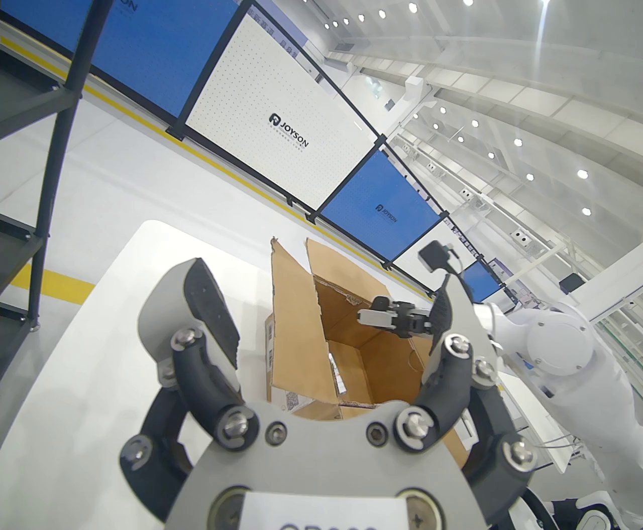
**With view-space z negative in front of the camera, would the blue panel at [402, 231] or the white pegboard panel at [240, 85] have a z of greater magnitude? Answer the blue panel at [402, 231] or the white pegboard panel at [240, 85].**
The blue panel

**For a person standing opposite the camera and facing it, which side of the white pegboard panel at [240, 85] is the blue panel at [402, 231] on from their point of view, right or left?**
Left

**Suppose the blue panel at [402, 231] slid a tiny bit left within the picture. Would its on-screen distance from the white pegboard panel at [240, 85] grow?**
No

